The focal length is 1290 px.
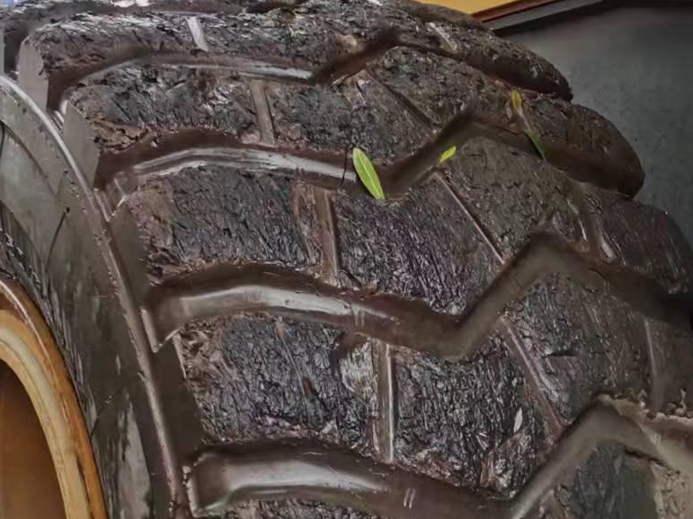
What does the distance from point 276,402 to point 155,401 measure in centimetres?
12

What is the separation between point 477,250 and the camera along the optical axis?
1255 mm

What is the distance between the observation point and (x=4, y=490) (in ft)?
6.42

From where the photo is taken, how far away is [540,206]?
1.32m

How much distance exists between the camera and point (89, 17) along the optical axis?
150 centimetres

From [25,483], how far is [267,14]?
0.87 m

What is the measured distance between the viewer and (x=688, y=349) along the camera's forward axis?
1353mm

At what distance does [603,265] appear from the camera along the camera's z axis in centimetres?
134

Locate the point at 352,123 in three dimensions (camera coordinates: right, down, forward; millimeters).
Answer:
(7, -140, 1317)

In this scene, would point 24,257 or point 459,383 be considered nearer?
point 459,383

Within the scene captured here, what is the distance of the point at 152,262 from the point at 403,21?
0.48 meters

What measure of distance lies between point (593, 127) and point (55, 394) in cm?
69

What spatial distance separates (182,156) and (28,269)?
1.00ft

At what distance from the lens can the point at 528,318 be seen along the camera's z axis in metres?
1.24

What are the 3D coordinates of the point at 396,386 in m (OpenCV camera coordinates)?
(0.05, 0.11, 1.17)

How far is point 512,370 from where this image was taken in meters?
1.21

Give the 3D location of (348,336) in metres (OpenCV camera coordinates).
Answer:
(0.00, 0.07, 1.18)

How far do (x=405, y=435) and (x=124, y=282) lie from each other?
0.31 metres

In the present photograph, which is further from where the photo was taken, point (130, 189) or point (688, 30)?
point (688, 30)

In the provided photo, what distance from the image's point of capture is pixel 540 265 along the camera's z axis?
129 cm

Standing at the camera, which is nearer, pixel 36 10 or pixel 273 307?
pixel 273 307
